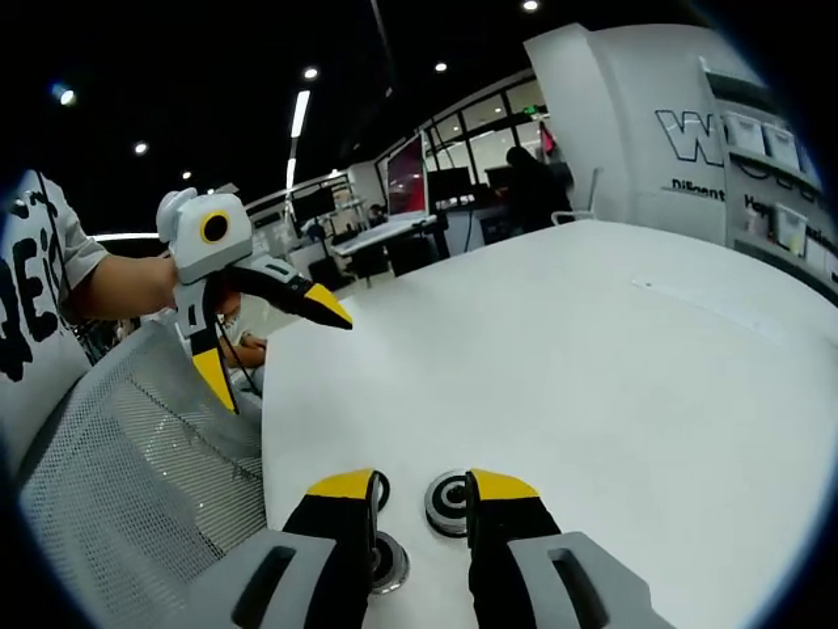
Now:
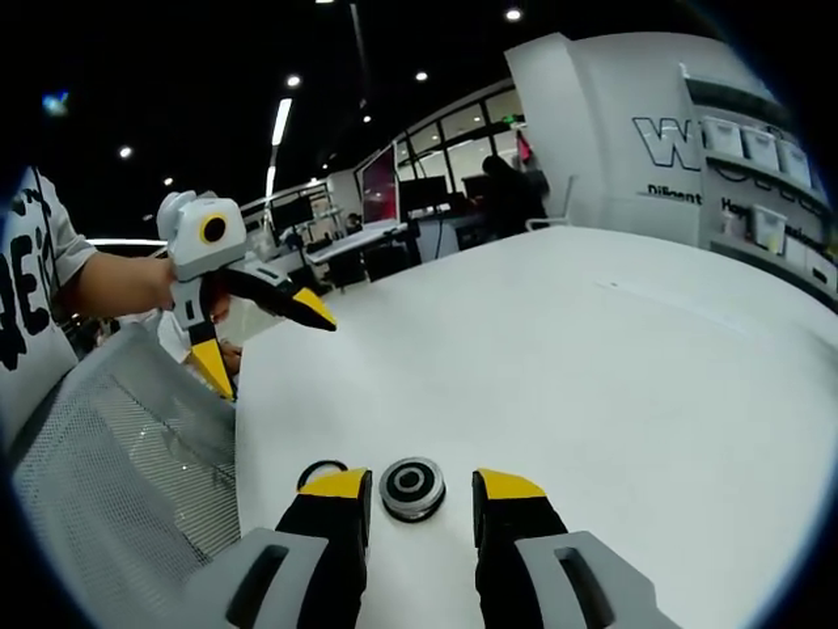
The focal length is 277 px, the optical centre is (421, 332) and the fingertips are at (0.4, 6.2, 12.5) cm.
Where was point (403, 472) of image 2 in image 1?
[451, 486]
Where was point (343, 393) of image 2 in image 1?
[370, 394]
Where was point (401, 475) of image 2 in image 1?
[448, 488]
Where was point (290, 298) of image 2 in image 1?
[301, 295]
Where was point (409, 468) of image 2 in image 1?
[456, 482]
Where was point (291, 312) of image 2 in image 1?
[304, 310]
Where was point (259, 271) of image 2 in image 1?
[268, 268]
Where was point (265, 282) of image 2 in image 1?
[274, 279]
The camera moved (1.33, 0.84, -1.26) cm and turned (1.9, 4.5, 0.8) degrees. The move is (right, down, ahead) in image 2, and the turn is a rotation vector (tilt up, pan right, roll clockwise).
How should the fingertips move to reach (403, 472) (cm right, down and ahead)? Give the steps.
Match in image 1: (451, 486)
Lens distortion: too large to triangulate
Depth ~ 16.3 cm
Right of the camera ~ -1.2 cm
Down from the camera ~ 9.0 cm
Offset = (right, down, depth) - fingertips = (-1.2, 9.0, 16.3) - (0.4, 6.2, 12.5) = (-1.6, 2.8, 3.8) cm
If I closed now, would that point be between the fingertips? no
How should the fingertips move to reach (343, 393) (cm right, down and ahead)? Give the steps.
Match in image 1: (370, 394)
Lens distortion: too large to triangulate
Depth ~ 28.5 cm
Right of the camera ~ -8.4 cm
Down from the camera ~ 6.6 cm
Offset = (right, down, depth) - fingertips = (-8.4, 6.6, 28.5) - (0.4, 6.2, 12.5) = (-8.8, 0.4, 16.0) cm
If I closed now, would that point be between the fingertips? no
